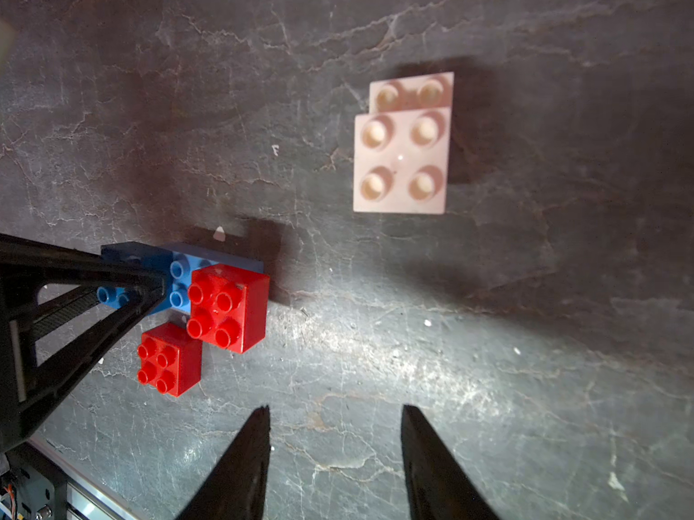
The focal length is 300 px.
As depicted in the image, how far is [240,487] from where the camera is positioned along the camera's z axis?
0.221 ft

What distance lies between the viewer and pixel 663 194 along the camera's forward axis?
11.6cm

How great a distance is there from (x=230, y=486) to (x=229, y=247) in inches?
5.26

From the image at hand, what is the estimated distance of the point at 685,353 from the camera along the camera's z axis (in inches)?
4.78

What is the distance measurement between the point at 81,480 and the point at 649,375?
0.41 meters

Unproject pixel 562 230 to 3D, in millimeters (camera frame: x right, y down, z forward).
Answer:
(86, -11, 127)

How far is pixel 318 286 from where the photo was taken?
16.4 centimetres

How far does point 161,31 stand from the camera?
170mm

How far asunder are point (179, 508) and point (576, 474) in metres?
0.26

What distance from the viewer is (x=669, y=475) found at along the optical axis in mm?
129

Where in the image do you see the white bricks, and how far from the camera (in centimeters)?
[402,158], 10.3 centimeters

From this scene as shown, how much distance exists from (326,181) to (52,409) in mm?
142

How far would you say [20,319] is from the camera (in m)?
0.10

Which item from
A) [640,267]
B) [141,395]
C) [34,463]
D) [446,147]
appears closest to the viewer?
[446,147]

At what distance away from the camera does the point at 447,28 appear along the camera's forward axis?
127 mm

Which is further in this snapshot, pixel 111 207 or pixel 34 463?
pixel 34 463

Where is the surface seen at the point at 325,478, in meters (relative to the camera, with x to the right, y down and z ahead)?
(-0.013, 0.120, 0.182)
